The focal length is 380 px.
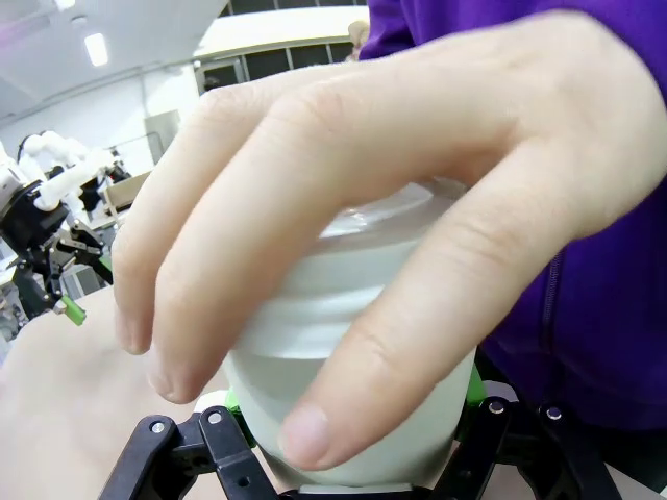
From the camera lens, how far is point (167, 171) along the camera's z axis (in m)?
0.08

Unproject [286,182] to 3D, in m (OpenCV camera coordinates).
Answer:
(-0.008, -0.013, 0.066)

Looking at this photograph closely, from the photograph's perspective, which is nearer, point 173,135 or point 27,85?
point 27,85

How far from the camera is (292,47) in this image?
5795 mm

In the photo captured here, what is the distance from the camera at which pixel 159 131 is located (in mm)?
5450

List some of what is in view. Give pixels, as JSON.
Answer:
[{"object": "cup", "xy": [292, 378]}]

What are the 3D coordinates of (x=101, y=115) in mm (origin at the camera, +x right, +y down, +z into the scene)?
(-3642, -2249, 4917)

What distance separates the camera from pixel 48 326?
2.036 ft

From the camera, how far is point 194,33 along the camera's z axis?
417.4 centimetres

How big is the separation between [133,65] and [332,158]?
6189mm

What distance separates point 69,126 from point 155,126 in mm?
1474

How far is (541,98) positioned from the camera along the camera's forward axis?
0.07 m

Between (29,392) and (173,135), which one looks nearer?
(29,392)

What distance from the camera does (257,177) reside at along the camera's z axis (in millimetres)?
66

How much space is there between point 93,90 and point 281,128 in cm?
655.5

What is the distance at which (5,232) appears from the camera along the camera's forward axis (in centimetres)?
33.2

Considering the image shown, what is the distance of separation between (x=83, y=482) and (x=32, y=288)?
8.84 inches
